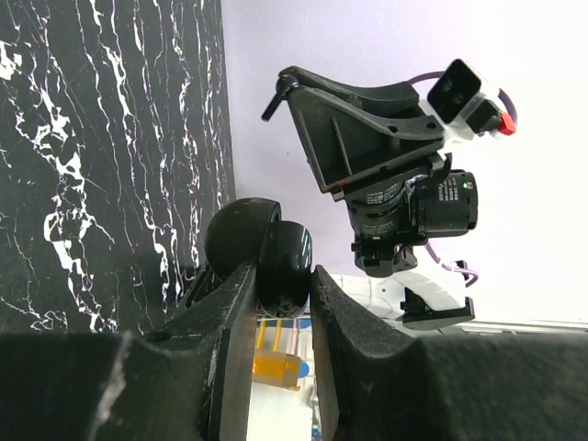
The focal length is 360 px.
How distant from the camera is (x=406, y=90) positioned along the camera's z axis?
0.952 feet

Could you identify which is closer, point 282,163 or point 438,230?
point 438,230

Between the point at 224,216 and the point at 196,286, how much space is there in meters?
0.451

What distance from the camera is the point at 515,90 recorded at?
690 millimetres

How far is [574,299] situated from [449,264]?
1.954 feet

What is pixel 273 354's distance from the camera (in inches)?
40.73

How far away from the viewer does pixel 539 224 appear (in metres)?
0.803

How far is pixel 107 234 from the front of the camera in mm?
335

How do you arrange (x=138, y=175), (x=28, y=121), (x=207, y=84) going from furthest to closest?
(x=207, y=84), (x=138, y=175), (x=28, y=121)

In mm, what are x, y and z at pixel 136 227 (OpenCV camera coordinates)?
(-163, 5, 387)

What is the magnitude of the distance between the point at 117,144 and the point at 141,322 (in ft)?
0.642

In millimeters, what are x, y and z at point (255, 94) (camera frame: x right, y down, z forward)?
(-66, -270, 754)

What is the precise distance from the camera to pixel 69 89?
278 millimetres

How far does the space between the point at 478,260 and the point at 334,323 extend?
89.6 centimetres

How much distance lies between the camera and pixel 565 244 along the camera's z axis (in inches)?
32.19

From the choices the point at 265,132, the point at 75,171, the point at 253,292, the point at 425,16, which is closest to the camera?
the point at 253,292

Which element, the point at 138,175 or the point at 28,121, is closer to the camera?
the point at 28,121

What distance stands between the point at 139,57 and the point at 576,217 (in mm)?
910

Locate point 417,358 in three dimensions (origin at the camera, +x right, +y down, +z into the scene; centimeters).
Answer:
(1.3, 1.3, 3.5)

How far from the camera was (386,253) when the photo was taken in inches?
15.26

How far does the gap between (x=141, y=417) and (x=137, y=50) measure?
1.380 feet

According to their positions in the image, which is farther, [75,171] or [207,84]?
[207,84]

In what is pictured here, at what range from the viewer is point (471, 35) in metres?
0.661
